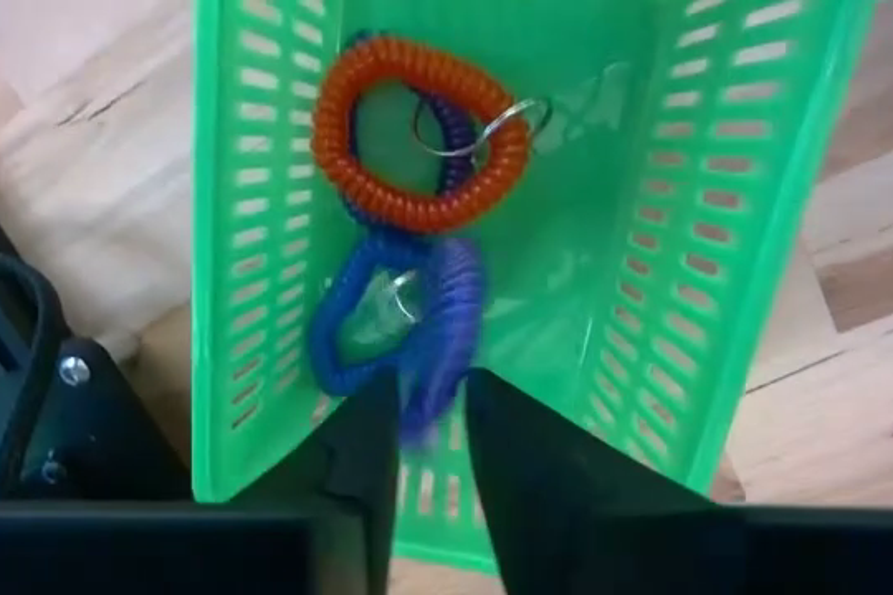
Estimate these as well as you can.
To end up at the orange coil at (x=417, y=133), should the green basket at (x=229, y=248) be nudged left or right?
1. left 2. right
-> 2.
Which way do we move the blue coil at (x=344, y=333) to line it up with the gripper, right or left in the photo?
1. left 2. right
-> 2.
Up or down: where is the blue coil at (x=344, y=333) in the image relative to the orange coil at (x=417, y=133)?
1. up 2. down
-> 2.
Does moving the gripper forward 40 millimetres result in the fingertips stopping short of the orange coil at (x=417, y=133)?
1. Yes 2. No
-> 1.
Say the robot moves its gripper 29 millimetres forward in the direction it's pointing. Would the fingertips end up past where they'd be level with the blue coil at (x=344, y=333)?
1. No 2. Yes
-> 1.
